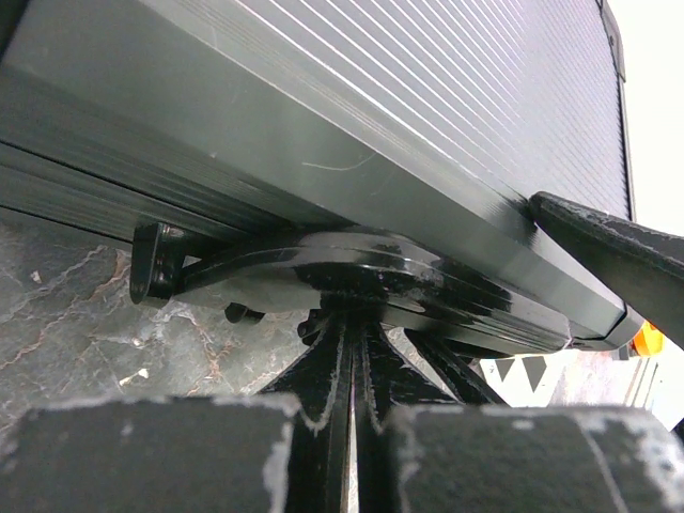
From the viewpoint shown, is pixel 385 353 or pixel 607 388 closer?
pixel 385 353

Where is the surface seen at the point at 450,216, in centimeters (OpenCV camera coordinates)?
(2.6, -1.0, 11.2)

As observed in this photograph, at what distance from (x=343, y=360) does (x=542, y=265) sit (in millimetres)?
82

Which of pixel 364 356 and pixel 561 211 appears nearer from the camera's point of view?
pixel 364 356

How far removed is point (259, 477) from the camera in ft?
0.100

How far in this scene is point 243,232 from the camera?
103 millimetres

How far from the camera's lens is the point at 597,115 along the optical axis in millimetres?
227

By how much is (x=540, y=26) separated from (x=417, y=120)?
116 mm

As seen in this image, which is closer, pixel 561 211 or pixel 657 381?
pixel 561 211

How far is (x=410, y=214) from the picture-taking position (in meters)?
0.104

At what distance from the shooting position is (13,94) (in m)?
0.064

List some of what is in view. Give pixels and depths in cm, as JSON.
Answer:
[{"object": "handle", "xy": [327, 262], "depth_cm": 9.1}]

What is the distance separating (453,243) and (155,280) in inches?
2.86

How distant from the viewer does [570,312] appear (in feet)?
0.572

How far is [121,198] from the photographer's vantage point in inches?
3.72

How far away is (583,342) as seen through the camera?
0.206m

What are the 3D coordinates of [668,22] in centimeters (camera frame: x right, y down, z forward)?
(40.6, -29.0, 55.3)

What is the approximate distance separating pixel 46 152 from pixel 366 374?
69mm
